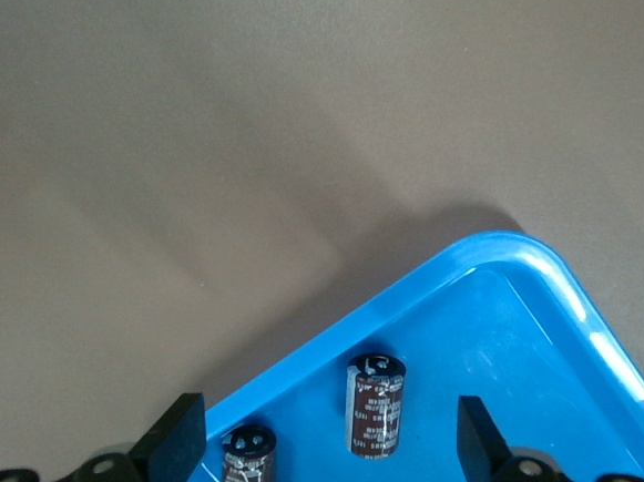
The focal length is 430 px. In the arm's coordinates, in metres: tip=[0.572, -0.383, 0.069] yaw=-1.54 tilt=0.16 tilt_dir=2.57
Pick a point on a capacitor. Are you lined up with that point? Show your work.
Capacitor: pixel (375, 373)
Spot straight below the gripper: (351, 339)
Offset right in the picture ~ 0.015 m
Offset up in the picture ~ -0.007 m
Picture right, in the arm's axes = (cos(yaw), sin(yaw)) = (cos(-1.54), sin(-1.54)) = (0.031, -1.000)
Picture up, in the arm's axes = (-sin(yaw), cos(yaw)) = (1.000, 0.031)
Move = offset right * picture right + offset up * picture up = 0.015 * (0.031, -1.000) + (-0.007) * (1.000, 0.031) = (-0.007, -0.015) m
Goal = tip + move = (0.572, -0.383) + (-0.007, -0.015) = (0.565, -0.398) m
Distance to move = sqrt((-0.007)**2 + (-0.015)**2) = 0.017 m
Lined up (within 0.02 m)? 0.017 < 0.02, so yes
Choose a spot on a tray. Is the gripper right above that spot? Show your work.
Tray: pixel (493, 322)
Spot straight below the gripper: (351, 339)
Offset right in the picture ~ 0.075 m
Offset up in the picture ~ 0.012 m
Picture right, in the arm's axes = (cos(yaw), sin(yaw)) = (cos(-1.54), sin(-1.54)) = (0.031, -1.000)
Picture up, in the arm's axes = (-sin(yaw), cos(yaw)) = (1.000, 0.031)
Move = offset right * picture right + offset up * picture up = 0.075 * (0.031, -1.000) + 0.012 * (1.000, 0.031) = (0.014, -0.075) m
Goal = tip + move = (0.572, -0.383) + (0.014, -0.075) = (0.586, -0.458) m
Distance to move = sqrt(0.014**2 + (-0.075)**2) = 0.076 m
Lined up (within 0.02 m)? 0.076 >= 0.02, so no
